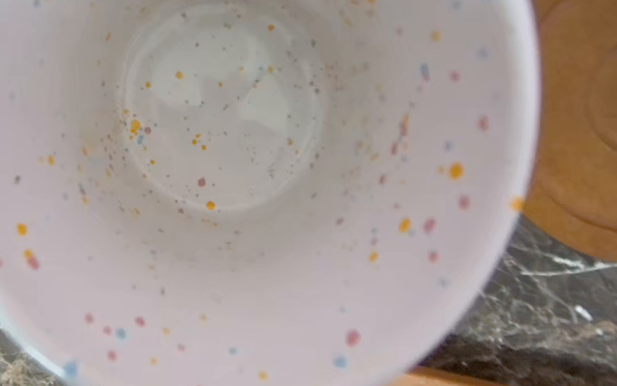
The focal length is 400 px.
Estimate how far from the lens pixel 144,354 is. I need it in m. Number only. 0.067
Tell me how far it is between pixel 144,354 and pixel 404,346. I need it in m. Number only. 0.042
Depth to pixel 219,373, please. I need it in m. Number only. 0.071
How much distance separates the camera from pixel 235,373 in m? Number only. 0.071
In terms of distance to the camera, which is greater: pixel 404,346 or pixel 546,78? pixel 546,78
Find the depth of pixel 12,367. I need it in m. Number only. 0.191
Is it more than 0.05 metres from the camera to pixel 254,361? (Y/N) Y
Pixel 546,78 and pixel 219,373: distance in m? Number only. 0.147
